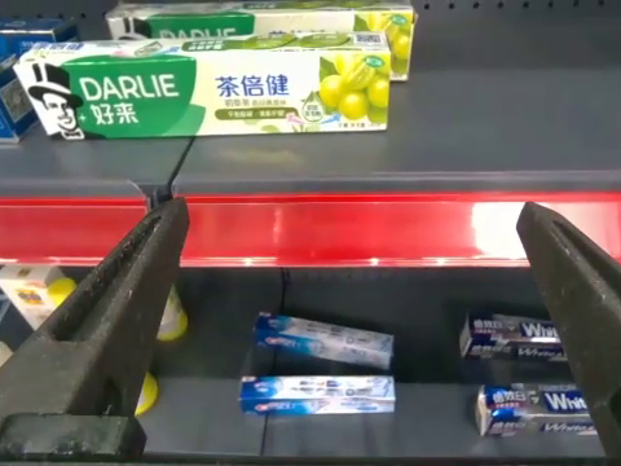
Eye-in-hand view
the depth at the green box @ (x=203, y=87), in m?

0.251 m

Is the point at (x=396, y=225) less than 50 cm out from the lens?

yep

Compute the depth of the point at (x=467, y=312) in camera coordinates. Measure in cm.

66.4 cm

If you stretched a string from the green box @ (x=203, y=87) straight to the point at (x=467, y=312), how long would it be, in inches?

22.0 in

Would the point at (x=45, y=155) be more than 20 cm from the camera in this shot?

yep

